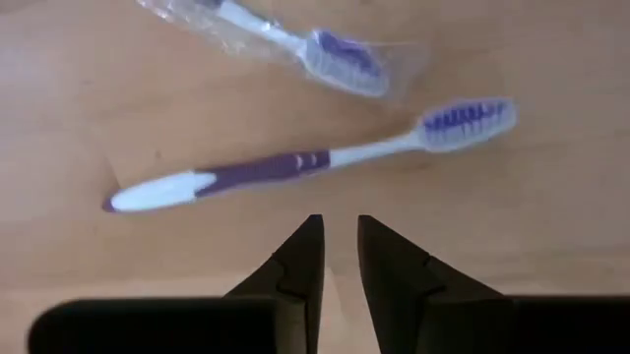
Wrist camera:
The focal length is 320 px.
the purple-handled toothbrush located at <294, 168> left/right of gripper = left
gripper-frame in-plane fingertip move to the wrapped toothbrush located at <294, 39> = left by 1.7 cm and up by 6.1 cm
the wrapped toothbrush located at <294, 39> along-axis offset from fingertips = 2.9 cm
